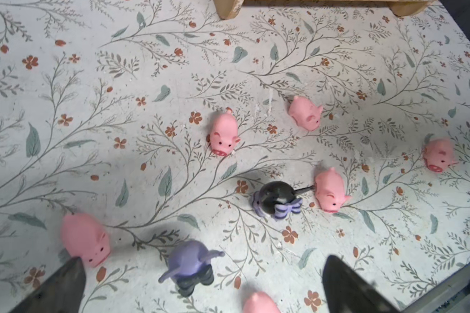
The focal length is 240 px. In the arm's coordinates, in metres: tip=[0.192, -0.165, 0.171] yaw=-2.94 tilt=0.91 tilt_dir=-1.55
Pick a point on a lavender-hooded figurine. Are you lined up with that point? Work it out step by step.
Lavender-hooded figurine: at (191, 263)
Where the gripper would land if it went straight down: (168, 259)
Gap right in the picture ≈ 0.018 m
Gap up in the picture ≈ -0.003 m
Picture right, in the arm's axes = (cos(yaw), sin(yaw)) = (cos(-2.94), sin(-2.94)) = (-0.980, -0.200)
Picture up, in the arm's axes = (-sin(yaw), cos(yaw)) = (0.200, -0.980)
Move = gap right · picture right + gap up · picture up = 0.018 · (-0.980, -0.200) + (-0.003) · (0.200, -0.980) = (-0.018, -0.001) m
Goal = tip + move = (0.192, -0.165) + (-0.018, -0.001) = (0.174, -0.166) m
Distance to move = √((-0.018)² + (-0.001)²) = 0.018 m
Lined up (within 0.02 m)? 0.018 < 0.02, so yes
